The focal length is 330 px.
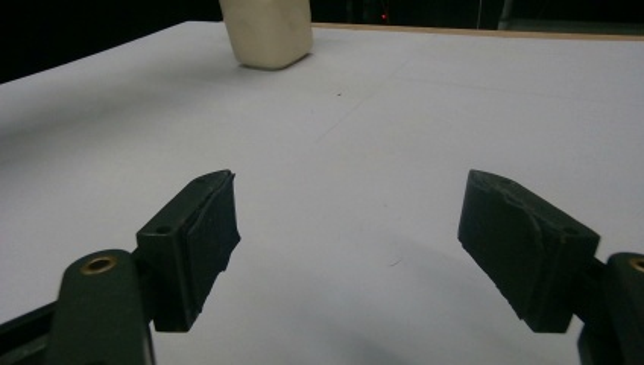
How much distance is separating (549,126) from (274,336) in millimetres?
231

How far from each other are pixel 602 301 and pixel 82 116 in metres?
0.420

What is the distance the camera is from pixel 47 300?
0.165 metres

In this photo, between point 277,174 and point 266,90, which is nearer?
point 277,174

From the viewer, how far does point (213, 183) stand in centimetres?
8.7

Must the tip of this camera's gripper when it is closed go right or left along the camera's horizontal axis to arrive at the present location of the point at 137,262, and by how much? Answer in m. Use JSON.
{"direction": "left", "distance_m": 0.047}

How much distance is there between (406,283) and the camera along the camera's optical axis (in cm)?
15.2

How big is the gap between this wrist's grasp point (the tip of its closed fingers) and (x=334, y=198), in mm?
89

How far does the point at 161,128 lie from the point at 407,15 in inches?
67.10

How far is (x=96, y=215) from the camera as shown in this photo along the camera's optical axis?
0.700 feet

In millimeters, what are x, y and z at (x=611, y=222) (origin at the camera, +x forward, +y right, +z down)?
(166, 147, 21)

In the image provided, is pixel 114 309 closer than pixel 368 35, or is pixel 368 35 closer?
pixel 114 309

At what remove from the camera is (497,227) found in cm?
8.4

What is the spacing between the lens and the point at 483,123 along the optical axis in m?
0.246

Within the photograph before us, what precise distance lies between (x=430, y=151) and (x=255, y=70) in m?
0.247

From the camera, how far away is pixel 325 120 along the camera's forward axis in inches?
10.85

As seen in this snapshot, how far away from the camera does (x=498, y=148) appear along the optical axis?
0.728ft

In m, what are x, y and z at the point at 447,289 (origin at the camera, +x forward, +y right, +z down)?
(0.148, 0.056, 0.048)

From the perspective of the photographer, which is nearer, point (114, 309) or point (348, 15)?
point (114, 309)

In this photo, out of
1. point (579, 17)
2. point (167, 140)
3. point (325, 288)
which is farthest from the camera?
point (579, 17)

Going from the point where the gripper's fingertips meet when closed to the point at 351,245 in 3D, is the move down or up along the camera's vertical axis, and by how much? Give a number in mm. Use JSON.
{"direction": "down", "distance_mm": 27}

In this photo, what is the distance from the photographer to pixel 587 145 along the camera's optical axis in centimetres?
21.5

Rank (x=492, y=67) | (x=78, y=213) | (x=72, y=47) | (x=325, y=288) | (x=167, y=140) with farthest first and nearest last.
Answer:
(x=72, y=47)
(x=492, y=67)
(x=167, y=140)
(x=78, y=213)
(x=325, y=288)

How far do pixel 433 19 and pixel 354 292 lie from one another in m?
1.753

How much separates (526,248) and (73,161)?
318 millimetres

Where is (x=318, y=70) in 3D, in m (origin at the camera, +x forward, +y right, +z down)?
(0.367, -0.004, -0.124)

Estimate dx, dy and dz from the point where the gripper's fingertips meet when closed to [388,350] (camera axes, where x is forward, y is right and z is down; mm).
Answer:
(18, 18, 60)
